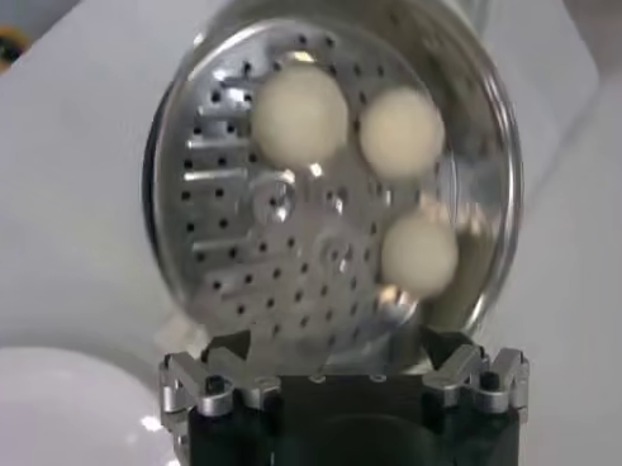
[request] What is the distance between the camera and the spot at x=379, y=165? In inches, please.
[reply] 14.2 in
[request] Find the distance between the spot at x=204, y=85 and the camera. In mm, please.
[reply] 305 mm
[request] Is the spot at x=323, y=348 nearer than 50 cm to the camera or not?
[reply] yes
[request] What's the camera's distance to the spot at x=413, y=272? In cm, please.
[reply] 36.9 cm
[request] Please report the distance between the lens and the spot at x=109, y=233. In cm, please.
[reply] 41.9 cm
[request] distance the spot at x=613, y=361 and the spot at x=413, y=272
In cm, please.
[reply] 27.8 cm
